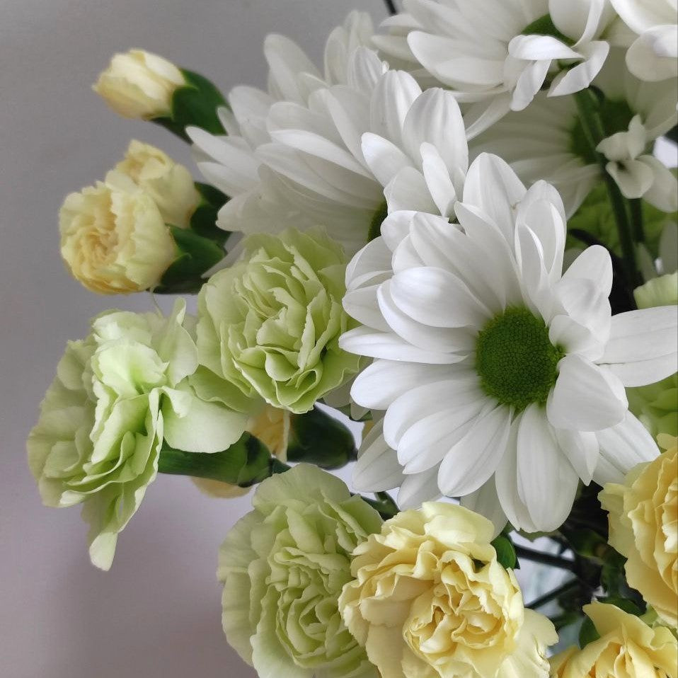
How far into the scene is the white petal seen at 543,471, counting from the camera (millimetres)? Roughly 207 millimetres from the viewpoint.
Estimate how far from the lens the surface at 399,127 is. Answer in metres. Around 0.215 metres.
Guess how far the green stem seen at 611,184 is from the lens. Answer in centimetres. Estimated at 23.0 centimetres.
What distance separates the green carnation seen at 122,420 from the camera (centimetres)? About 22.2 centimetres from the camera.
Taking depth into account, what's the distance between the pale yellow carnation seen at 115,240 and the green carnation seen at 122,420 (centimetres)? About 5.7 centimetres.
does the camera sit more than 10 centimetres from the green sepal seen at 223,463 Yes
